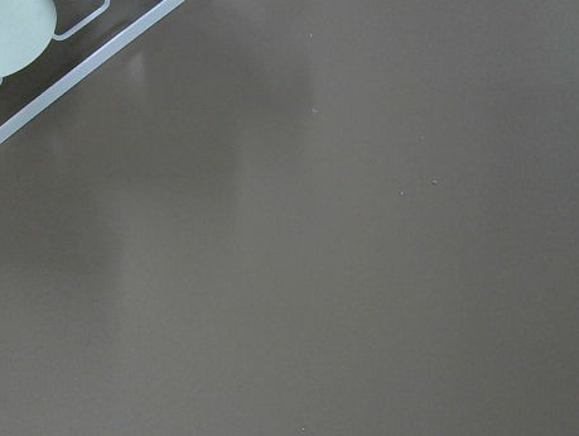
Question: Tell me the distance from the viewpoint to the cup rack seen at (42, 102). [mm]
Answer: 384 mm.

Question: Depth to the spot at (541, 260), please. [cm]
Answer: 36.7 cm.

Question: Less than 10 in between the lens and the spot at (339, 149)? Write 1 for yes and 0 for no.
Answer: 0

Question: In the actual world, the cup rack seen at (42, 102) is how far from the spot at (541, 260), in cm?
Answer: 33.6 cm.

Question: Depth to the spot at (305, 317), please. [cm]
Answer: 36.6 cm.

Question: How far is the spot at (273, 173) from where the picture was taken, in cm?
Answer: 38.0 cm.

